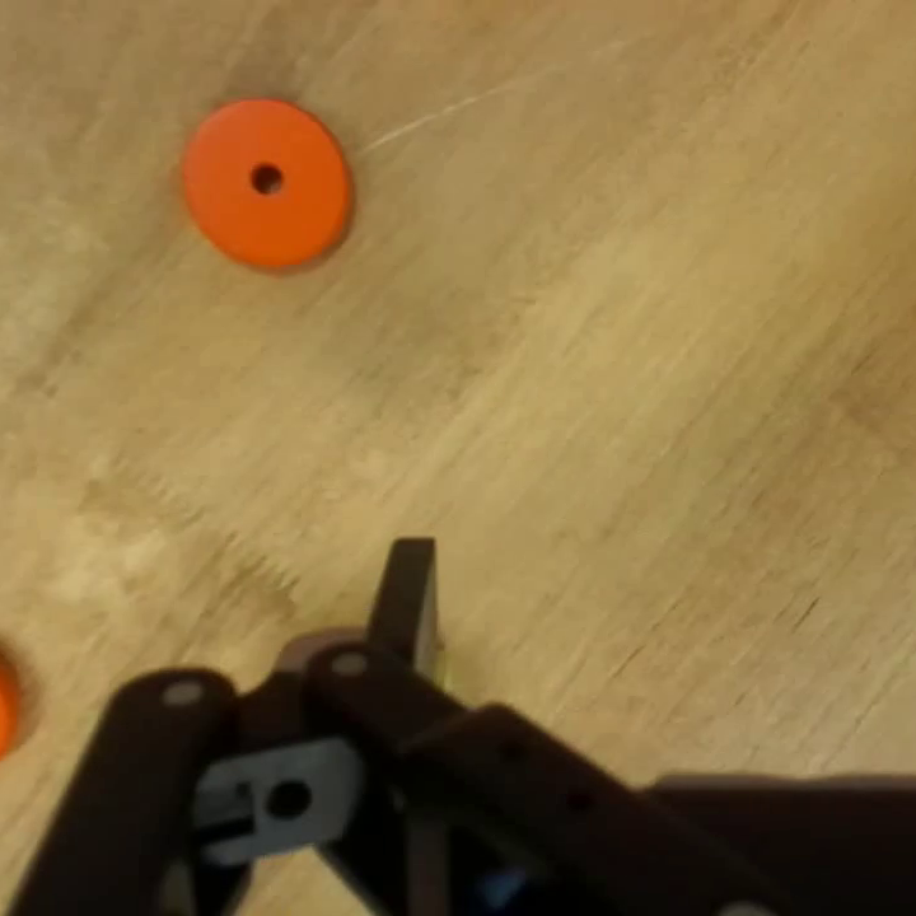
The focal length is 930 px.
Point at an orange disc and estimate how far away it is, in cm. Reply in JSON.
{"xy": [265, 167], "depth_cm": 21.1}
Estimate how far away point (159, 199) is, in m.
0.215
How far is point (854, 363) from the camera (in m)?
0.258
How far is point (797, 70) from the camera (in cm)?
24.0
